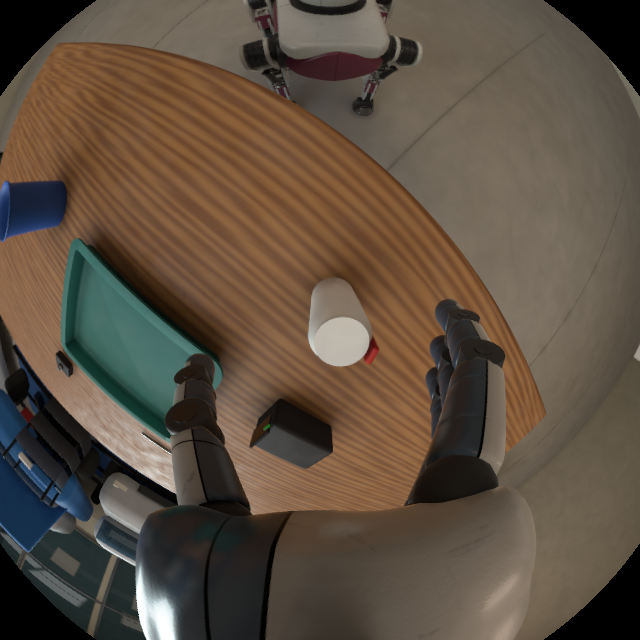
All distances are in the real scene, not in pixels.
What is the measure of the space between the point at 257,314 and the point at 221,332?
0.051 metres

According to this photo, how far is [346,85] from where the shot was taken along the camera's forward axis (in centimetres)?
67.6

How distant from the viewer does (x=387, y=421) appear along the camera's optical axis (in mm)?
308

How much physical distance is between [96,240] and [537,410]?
848 mm

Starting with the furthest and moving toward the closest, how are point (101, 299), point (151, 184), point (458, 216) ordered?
point (458, 216) → point (101, 299) → point (151, 184)

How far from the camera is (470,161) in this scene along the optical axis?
79.6cm

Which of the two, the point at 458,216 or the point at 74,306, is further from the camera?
the point at 458,216

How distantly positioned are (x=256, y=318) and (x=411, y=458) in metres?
0.359

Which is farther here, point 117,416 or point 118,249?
point 117,416

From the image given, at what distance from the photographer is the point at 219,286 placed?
0.232 metres

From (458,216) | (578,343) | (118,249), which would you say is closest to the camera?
(118,249)

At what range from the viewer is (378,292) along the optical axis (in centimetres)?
23.6

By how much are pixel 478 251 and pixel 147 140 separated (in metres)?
1.299

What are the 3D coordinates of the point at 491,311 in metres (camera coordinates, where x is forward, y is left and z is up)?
(0.244, -0.218, 0.011)

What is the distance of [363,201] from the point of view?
0.201 m

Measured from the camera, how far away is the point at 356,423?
30.8cm

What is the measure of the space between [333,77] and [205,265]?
637mm

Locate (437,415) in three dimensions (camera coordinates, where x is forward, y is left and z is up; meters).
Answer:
(0.103, -0.060, -0.049)

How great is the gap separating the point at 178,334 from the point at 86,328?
0.229 metres

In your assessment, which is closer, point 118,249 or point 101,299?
point 118,249

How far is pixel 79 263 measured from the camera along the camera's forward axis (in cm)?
19.6

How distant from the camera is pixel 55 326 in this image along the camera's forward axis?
24.9 centimetres

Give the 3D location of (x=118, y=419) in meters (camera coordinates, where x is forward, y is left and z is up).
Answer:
(0.331, 0.419, -0.207)
